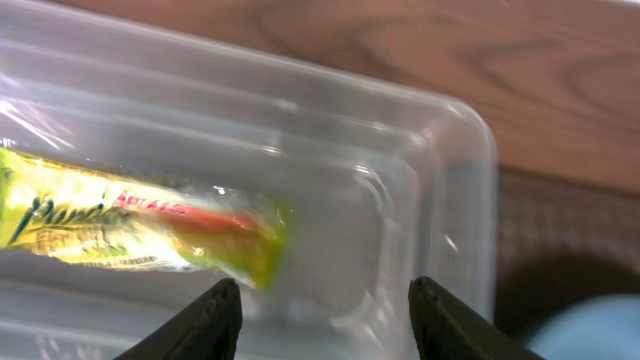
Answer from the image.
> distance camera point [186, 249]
Around 18.1 centimeters.
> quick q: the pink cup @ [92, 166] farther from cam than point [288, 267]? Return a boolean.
No pink cup in view.
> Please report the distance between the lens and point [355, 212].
Around 22.9 centimeters.
